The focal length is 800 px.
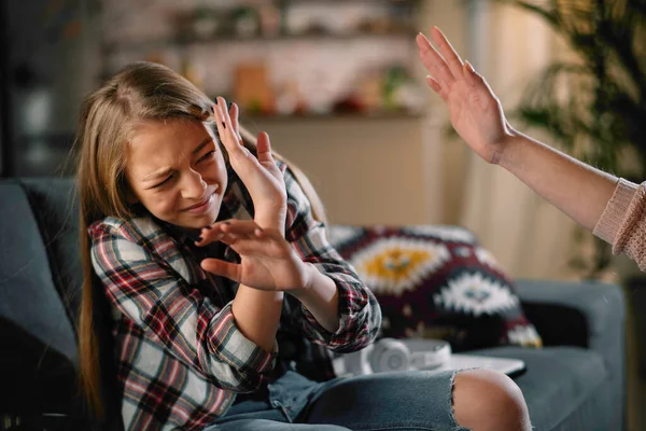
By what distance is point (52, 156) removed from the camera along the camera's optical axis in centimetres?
416

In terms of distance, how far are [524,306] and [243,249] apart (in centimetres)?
115

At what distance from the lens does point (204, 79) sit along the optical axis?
4.36 metres

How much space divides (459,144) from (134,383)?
3217 mm

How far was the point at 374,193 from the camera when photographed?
4133 millimetres

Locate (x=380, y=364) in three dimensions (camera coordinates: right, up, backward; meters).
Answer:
(0.11, -0.28, -1.51)

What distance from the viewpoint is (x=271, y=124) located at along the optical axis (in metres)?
4.18

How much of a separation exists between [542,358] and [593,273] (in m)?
1.77

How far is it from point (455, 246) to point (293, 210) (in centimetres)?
83

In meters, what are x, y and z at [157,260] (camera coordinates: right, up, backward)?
(-0.25, -0.07, -1.23)

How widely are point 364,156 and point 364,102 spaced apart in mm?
301

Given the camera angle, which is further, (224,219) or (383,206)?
(383,206)

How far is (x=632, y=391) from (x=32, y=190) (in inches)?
88.6

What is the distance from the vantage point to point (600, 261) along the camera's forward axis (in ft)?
11.0

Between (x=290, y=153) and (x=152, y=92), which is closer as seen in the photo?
(x=152, y=92)

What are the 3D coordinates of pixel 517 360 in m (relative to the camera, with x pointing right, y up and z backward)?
(0.39, -0.29, -1.62)

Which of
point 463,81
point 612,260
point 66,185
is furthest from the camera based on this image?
point 612,260

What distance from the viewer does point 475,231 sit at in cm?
404

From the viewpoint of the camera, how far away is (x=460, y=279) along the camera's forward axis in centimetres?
191

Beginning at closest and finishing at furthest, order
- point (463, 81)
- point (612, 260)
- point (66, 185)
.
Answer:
point (463, 81), point (66, 185), point (612, 260)

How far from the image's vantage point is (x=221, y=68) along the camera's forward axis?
440 centimetres

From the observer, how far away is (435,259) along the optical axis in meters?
1.96

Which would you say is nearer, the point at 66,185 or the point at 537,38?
the point at 66,185
